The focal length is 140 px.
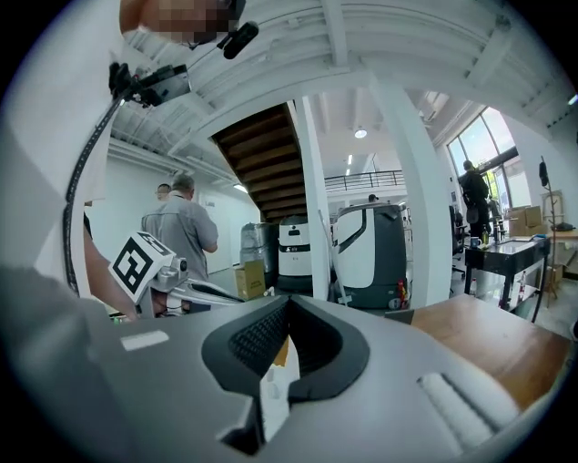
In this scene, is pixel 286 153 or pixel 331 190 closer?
pixel 286 153

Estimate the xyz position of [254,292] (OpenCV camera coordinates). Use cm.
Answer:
(-47.4, 83.1, 177.5)

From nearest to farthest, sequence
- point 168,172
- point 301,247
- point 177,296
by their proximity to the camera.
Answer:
point 177,296, point 301,247, point 168,172

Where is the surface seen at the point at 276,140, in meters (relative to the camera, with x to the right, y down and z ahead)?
(-0.192, -1.342, 1.811)

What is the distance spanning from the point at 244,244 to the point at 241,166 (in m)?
1.384

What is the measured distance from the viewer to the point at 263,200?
110.38 inches

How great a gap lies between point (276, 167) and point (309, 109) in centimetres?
106.7

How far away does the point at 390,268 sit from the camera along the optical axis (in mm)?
1074

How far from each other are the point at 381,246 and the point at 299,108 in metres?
1.640

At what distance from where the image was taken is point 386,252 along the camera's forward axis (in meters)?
1.097

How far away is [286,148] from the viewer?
6.278ft

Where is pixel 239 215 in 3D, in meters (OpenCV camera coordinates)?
(-1.659, -0.535, 4.475)

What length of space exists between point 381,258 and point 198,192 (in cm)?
380.7

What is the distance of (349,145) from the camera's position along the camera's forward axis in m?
5.438

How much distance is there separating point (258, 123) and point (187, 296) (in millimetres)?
2131

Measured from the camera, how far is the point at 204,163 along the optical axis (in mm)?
2246

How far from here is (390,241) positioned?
108.7cm

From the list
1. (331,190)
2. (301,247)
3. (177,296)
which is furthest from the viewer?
(331,190)

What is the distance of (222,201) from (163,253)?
4118 millimetres

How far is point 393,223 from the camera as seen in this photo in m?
1.080

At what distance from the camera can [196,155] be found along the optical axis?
2144 millimetres

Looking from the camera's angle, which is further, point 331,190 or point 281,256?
point 331,190
